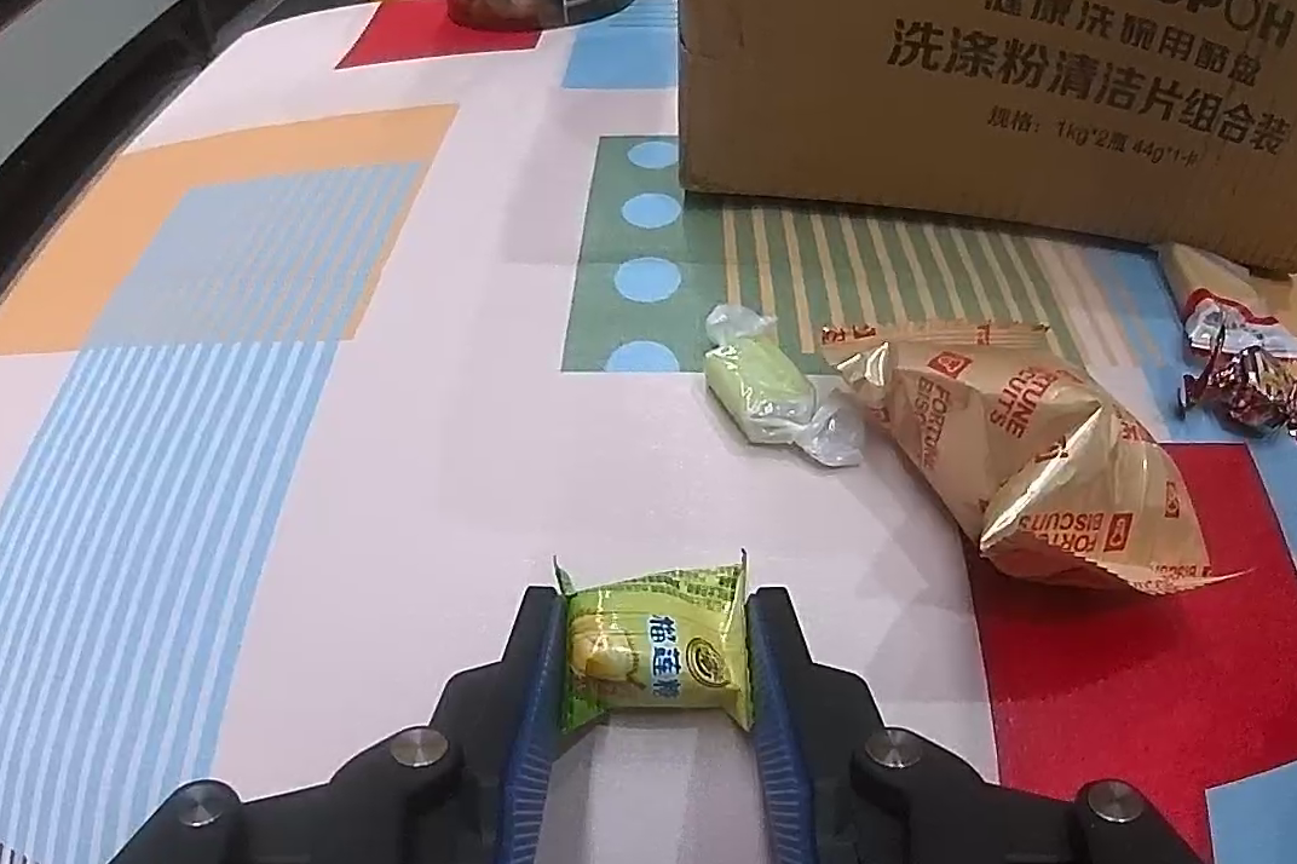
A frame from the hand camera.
**Question:** When the green snack packet at <652, 664> is moved to the pale green candy at <761, 386>, is the motion up or down in the image?
**Answer:** up

**Question:** Is the pale green candy at <761, 386> more than 0.031 metres in width? Reply YES or NO.
**Answer:** NO

